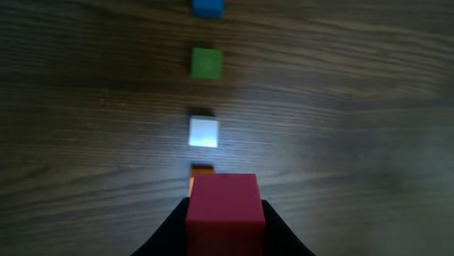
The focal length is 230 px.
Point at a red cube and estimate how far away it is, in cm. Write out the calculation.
Position in the image: (224, 217)
Endpoints: (187, 215), (263, 215)
Span in the image = 263 - 187 = 76 px
Physical span ≈ 2.5 cm
Depth = focal length × physical span / span in the image = 230 × 2.5 / 76 = 7.6 cm
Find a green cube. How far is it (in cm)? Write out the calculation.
Position in the image: (207, 57)
Endpoints: (192, 63), (221, 64)
Span in the image = √((221 - 192)² + (64 - 63)²) = 29 px
Physical span ≈ 2.6 cm
Depth = focal length × physical span / span in the image = 230 × 2.6 / 29 = 20.6 cm
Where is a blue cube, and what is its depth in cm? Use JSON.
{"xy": [206, 11], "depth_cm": 20.6}
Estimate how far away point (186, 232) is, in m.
0.072
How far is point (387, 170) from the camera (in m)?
0.273
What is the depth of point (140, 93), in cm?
22.8
